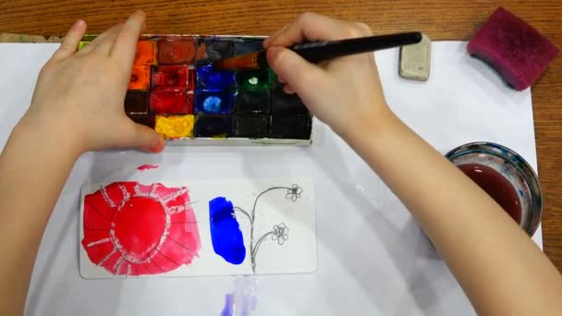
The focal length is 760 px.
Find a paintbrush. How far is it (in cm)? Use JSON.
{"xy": [322, 50], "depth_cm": 58.2}
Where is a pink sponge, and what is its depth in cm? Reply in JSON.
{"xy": [513, 49], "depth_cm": 71.2}
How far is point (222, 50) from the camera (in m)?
0.70
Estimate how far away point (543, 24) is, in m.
0.73
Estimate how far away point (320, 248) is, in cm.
70.5
